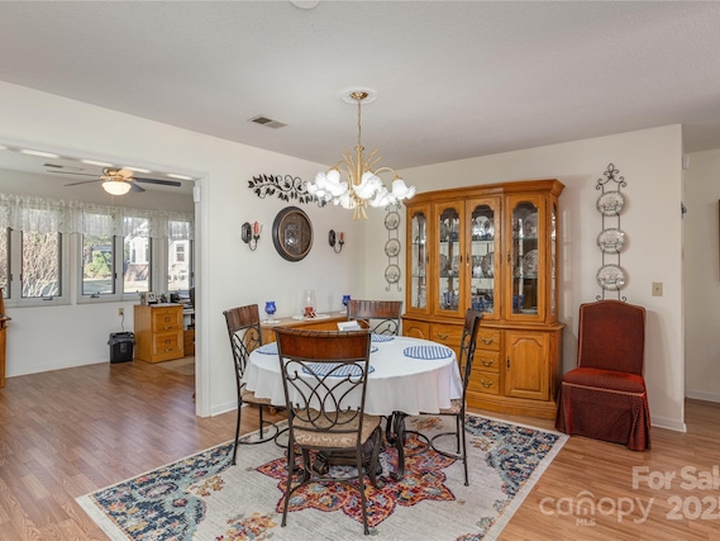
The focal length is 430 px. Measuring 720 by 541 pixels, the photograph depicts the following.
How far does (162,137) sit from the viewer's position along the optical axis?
3.52 m

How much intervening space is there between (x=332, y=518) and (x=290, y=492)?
0.86ft

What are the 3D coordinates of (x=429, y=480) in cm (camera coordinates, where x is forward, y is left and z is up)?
(263, -43, -130)

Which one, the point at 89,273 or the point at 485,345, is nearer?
the point at 485,345

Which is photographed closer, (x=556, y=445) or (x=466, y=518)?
(x=466, y=518)

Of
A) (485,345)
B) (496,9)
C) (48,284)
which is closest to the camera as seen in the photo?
(496,9)

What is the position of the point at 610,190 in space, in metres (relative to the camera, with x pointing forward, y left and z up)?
(3.84, -2.26, 0.72)

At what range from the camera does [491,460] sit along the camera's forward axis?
291 centimetres

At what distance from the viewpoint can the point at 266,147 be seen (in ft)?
13.9

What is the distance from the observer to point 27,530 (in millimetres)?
2139

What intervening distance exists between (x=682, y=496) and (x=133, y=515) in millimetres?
3114

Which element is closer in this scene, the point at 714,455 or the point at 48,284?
the point at 714,455

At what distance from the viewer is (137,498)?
2436 millimetres

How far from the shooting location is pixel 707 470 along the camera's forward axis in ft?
9.17

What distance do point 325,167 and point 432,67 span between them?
103 inches

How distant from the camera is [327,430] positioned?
7.21 ft

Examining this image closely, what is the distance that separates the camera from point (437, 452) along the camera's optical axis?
3013mm

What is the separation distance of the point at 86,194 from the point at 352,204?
192 inches

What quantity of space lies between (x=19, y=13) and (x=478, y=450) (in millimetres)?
3662

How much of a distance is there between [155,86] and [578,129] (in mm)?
3349

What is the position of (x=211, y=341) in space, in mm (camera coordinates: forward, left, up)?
(3896, 1359, -650)

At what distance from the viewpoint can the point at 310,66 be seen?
2.49 meters

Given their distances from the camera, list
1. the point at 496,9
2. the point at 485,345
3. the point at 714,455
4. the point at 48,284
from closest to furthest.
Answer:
the point at 496,9
the point at 714,455
the point at 485,345
the point at 48,284
